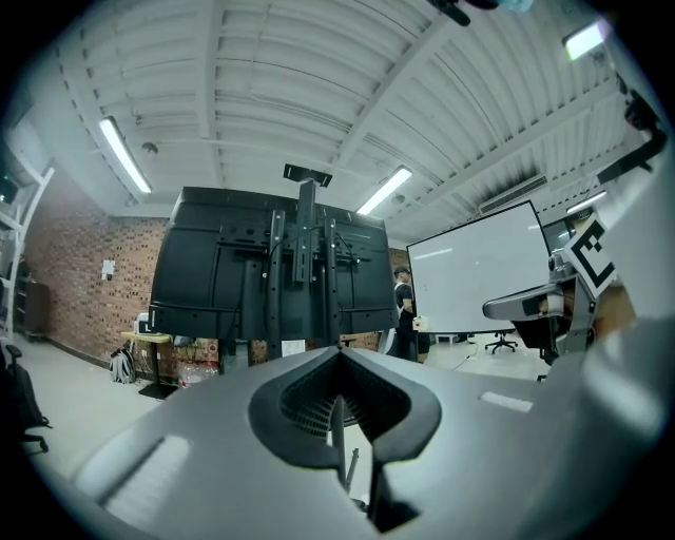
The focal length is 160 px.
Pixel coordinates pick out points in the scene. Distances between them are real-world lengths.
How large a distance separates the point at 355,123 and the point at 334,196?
1156 millimetres

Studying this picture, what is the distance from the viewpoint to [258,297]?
0.559 meters

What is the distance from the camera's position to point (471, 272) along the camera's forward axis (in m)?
1.043

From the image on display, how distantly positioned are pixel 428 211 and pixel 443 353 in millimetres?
2878

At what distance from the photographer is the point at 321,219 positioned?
0.799m

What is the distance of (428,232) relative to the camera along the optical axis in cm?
355.6

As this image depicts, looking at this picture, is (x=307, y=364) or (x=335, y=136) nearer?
(x=307, y=364)

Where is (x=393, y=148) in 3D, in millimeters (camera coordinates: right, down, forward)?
(698, -1502, 1596)

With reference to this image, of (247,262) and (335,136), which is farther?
(335,136)

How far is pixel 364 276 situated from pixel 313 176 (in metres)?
0.575

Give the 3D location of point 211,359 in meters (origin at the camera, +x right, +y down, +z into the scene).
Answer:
(-1.411, 0.996, 1.381)

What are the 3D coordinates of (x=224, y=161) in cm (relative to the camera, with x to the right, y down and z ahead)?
(-147.2, -143.1, 157.9)

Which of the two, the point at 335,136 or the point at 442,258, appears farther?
the point at 335,136

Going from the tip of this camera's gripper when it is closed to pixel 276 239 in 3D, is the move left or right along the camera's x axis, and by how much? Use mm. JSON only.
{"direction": "left", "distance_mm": 219}

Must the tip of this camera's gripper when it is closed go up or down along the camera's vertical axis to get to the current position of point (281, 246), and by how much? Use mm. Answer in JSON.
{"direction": "up", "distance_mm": 141}

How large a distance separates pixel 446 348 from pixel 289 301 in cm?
385.4

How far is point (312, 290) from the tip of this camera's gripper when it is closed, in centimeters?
55.1

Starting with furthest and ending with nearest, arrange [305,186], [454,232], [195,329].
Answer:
[454,232] → [305,186] → [195,329]

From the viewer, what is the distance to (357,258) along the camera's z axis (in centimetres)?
72.3

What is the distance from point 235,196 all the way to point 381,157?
1875 millimetres

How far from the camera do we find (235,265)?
1.893 ft

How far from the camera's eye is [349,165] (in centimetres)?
186.2

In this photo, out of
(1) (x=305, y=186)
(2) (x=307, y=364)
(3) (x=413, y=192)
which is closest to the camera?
(2) (x=307, y=364)

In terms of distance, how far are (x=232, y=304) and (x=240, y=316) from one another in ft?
0.203

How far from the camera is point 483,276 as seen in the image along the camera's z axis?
0.963 meters

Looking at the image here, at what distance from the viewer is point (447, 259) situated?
122.5cm

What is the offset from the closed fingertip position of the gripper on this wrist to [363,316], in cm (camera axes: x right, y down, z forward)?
(11.6, 16.1, 60.7)
